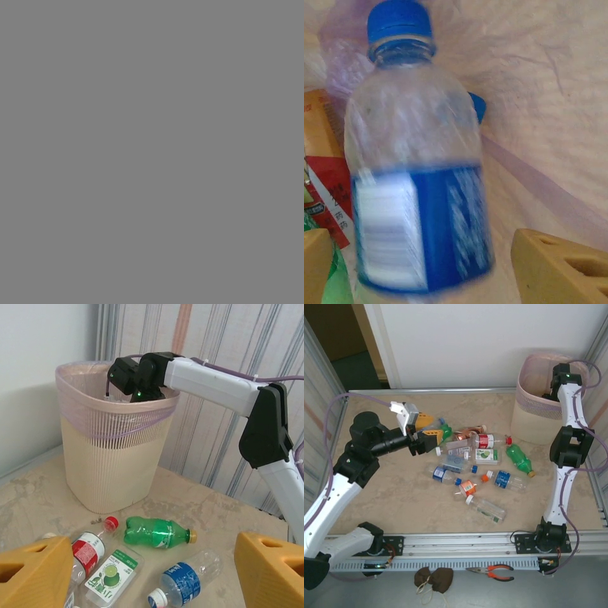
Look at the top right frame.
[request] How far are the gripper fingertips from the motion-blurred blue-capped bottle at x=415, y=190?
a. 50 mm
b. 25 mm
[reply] b
